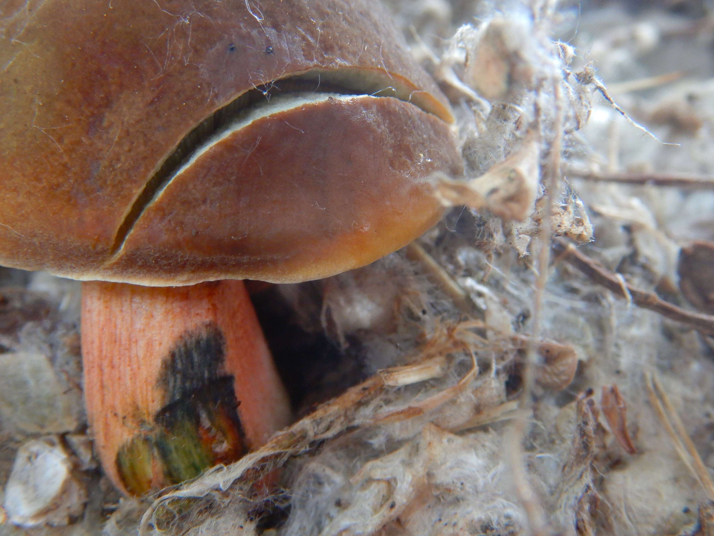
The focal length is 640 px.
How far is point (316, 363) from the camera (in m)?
0.09
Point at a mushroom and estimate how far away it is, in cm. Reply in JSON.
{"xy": [186, 153], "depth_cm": 6.5}
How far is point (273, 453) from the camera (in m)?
0.07
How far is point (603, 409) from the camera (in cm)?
7.9
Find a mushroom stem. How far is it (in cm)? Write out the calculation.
Location: (176, 380)
Opposite edges: (136, 286), (212, 465)
Size in pixels = √((212 − 136)² + (465 − 286)²) = 194 px
Real size ≈ 2.3 cm
Distance = focal length × real size ÷ size in pixels = 640 × 2.3 ÷ 194 = 7.6 cm
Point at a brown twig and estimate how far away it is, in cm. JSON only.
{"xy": [676, 312], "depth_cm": 8.6}
